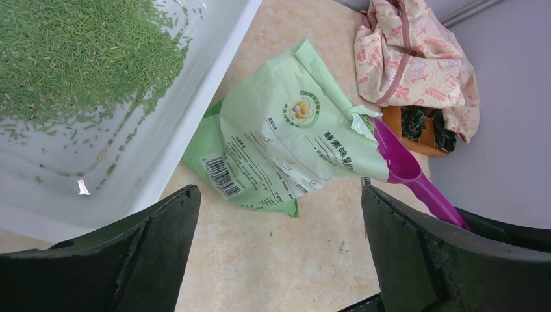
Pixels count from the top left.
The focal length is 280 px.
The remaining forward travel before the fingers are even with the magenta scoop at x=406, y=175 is 15.4 cm.
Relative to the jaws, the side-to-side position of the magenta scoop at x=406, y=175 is 17.8 cm to the right.
